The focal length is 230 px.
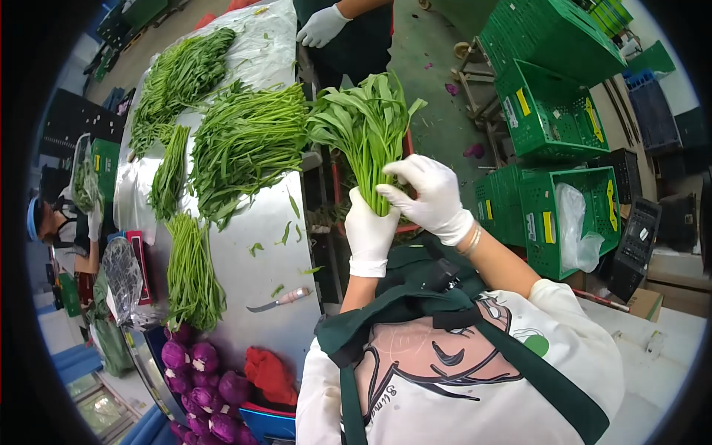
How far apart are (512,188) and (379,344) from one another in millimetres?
1013

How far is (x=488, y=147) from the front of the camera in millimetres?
1302

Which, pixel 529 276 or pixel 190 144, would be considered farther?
pixel 190 144

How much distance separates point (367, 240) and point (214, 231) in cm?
51.5

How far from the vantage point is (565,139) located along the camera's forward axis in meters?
0.829

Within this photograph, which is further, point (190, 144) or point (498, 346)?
point (190, 144)

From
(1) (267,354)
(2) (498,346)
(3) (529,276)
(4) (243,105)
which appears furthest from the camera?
(1) (267,354)

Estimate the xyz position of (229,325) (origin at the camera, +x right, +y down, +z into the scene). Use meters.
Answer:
(-0.452, 0.313, 0.565)

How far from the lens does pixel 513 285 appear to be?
29.7 centimetres

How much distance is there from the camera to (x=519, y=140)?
29.94 inches

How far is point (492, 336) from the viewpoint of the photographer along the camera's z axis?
19.5 cm

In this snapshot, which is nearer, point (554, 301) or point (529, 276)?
point (554, 301)

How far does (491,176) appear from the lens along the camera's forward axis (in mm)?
1138

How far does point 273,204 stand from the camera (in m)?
0.558

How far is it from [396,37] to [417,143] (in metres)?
1.090

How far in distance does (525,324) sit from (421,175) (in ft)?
0.696

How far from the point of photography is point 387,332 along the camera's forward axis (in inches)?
9.91

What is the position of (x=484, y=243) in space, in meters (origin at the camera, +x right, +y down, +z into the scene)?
(0.160, 0.025, 0.298)

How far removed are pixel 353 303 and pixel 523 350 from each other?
0.259 metres

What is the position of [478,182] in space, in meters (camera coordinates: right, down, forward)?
(0.680, -0.278, 1.330)

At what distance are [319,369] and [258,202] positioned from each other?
45.4 cm

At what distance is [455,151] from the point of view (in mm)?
1367

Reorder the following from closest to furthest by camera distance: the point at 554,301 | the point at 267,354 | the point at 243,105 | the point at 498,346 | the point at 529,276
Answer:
the point at 498,346
the point at 554,301
the point at 529,276
the point at 243,105
the point at 267,354
